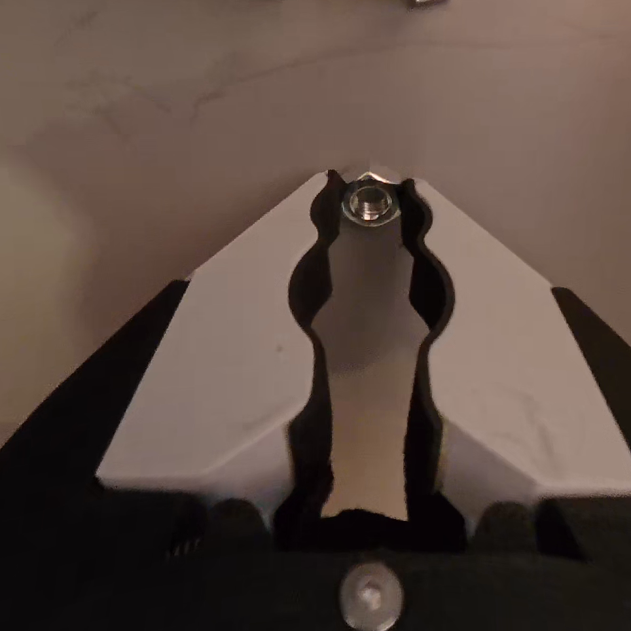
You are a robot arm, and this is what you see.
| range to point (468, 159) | 144mm |
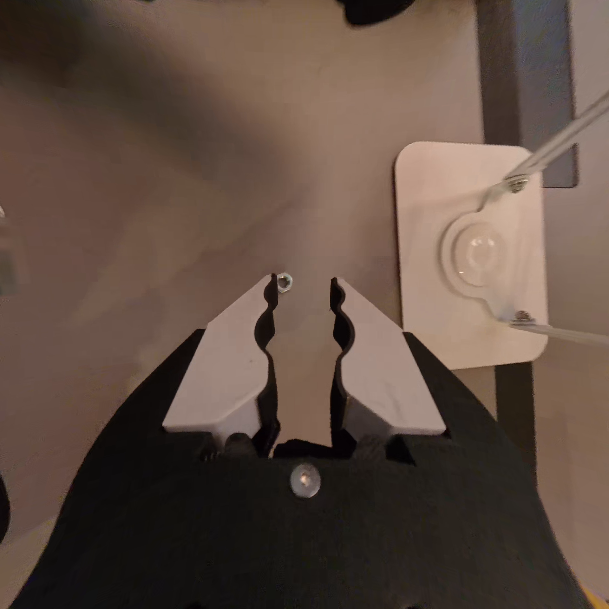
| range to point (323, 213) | 240mm |
